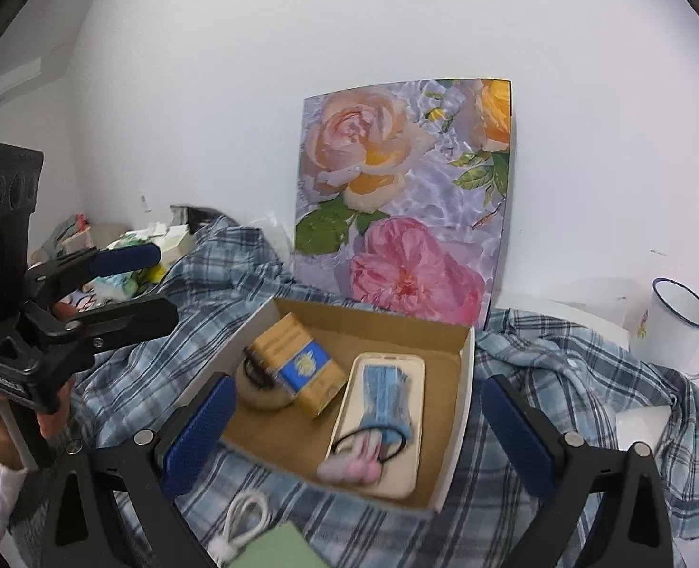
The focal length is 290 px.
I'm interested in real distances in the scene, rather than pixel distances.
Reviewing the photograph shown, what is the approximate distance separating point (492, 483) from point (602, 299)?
0.328 meters

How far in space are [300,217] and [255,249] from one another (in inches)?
4.35

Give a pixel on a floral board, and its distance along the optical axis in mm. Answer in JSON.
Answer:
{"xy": [405, 197], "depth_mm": 333}

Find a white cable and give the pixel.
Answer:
(244,525)

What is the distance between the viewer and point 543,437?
6.3 cm

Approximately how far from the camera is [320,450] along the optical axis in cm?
21.8

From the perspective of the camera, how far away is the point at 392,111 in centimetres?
31.5

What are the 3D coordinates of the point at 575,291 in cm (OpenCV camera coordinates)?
(33.1, 0.9, 33.5)

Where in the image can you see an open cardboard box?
[458,411]

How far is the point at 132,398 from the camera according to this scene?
0.890ft

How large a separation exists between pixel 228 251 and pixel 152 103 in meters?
0.662

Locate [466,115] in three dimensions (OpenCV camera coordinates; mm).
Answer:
(128, -189, 267)

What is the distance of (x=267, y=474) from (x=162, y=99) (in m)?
0.926

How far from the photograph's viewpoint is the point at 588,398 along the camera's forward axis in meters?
0.164

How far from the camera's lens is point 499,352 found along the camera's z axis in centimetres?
25.9

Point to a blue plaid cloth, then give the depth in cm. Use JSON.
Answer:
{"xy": [571, 378], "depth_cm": 17.9}

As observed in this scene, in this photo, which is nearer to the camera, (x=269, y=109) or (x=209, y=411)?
(x=209, y=411)

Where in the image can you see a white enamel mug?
(671, 323)

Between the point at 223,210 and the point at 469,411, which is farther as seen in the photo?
the point at 223,210

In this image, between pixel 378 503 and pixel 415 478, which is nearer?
pixel 378 503

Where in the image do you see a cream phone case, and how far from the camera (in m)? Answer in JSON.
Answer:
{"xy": [405, 468], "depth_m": 0.194}

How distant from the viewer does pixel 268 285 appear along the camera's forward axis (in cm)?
41.0

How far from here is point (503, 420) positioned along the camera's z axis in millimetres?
85
